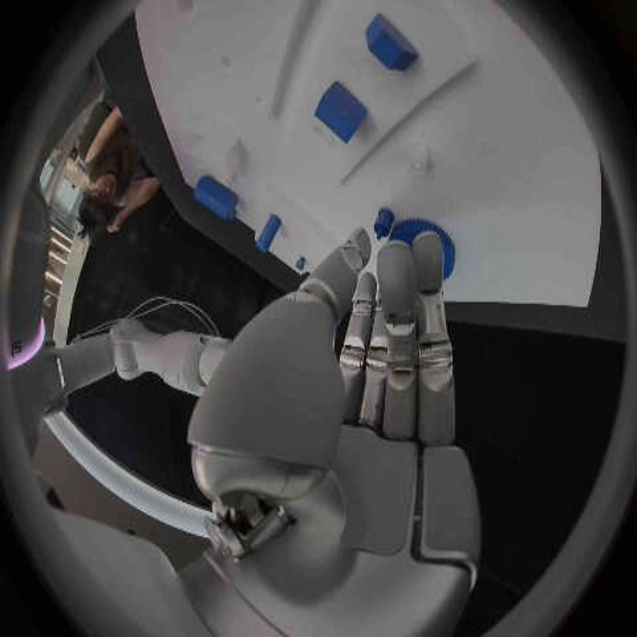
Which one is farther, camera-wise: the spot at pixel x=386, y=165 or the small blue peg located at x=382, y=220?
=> The farther one is the small blue peg located at x=382, y=220.
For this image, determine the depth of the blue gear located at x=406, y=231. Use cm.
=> The blue gear located at x=406, y=231 sits about 12.3 cm away.
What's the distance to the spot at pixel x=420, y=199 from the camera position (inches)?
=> I'd say 4.0 in.
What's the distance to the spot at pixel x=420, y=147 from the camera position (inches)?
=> It's about 2.9 in away.
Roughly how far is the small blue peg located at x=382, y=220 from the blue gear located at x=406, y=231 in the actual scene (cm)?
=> 2.0 cm or so.
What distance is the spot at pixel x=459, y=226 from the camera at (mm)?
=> Approximately 98 mm.
